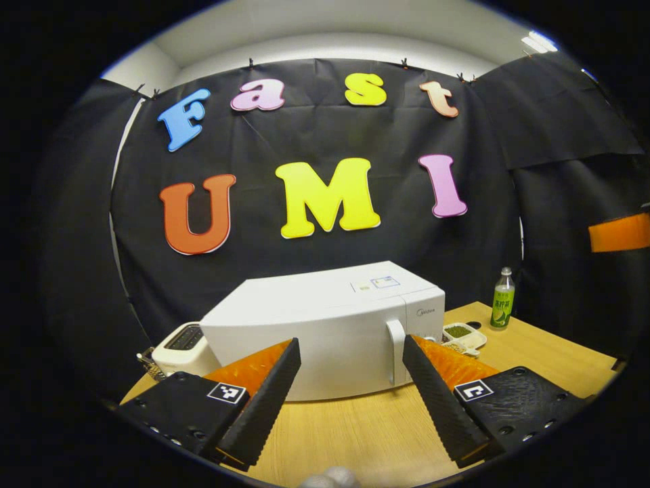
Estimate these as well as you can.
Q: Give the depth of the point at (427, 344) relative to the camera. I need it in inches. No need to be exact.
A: 5
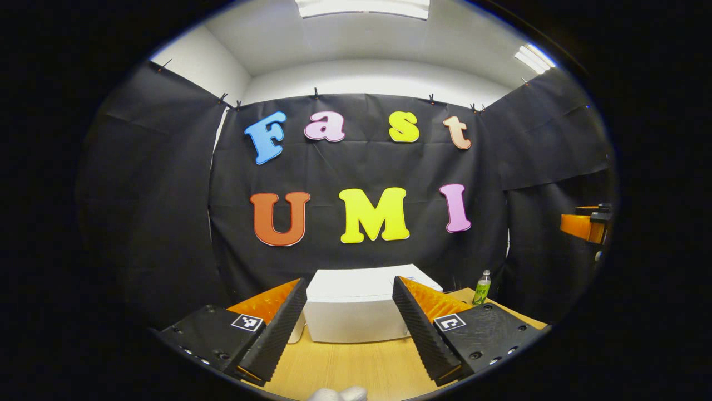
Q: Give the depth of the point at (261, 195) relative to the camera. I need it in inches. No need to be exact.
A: 31
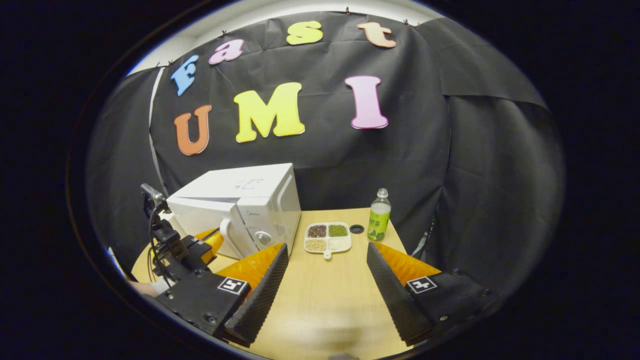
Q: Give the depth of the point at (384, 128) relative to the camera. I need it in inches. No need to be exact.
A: 26
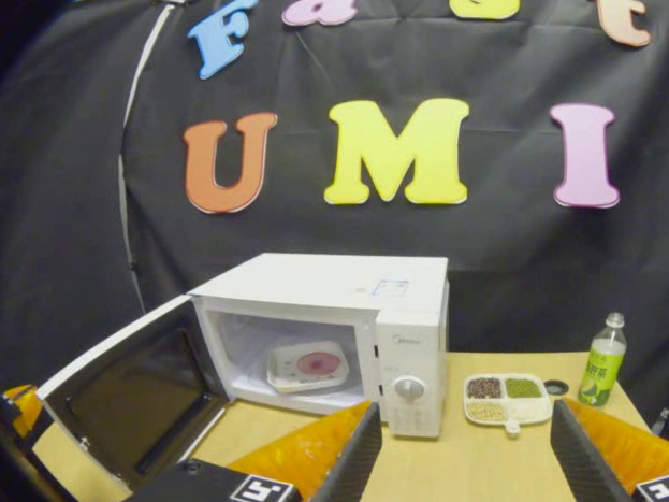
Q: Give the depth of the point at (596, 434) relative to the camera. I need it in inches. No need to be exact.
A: 3
